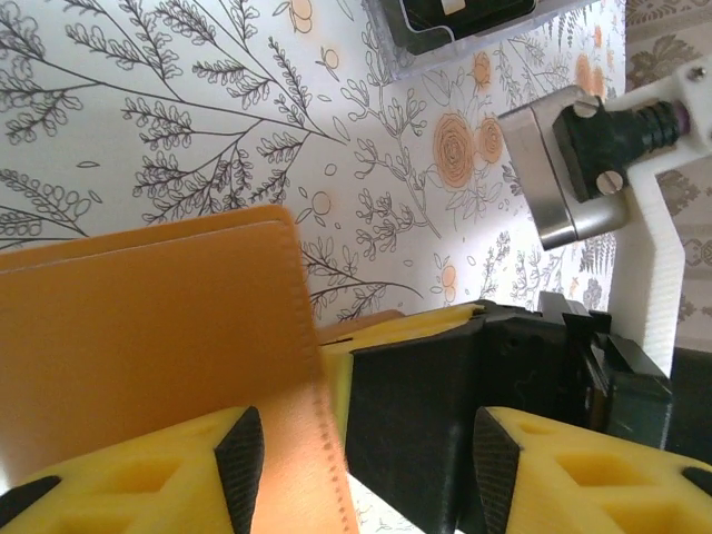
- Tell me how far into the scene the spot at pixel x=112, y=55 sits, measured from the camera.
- 4in.
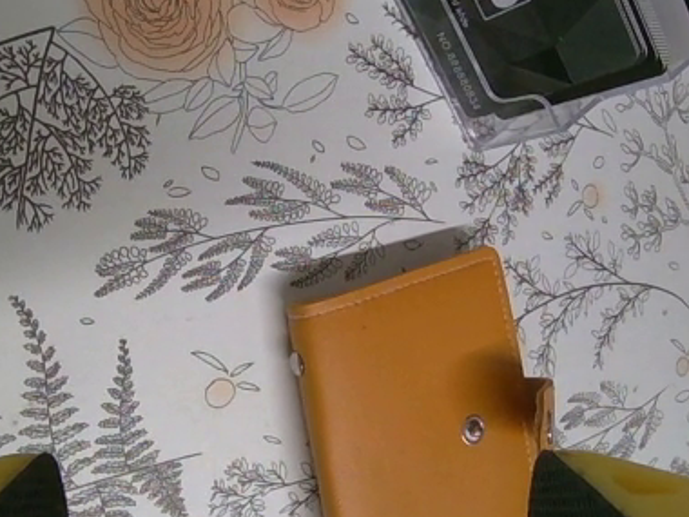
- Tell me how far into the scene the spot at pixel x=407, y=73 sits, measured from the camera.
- 9in.
